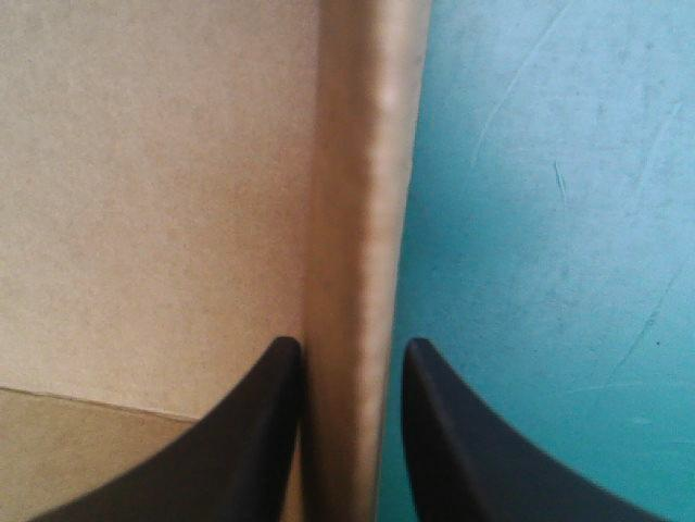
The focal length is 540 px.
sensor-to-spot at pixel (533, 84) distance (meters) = 0.157
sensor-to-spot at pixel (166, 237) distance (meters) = 0.182
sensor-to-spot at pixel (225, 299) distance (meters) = 0.185
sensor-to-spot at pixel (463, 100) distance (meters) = 0.160
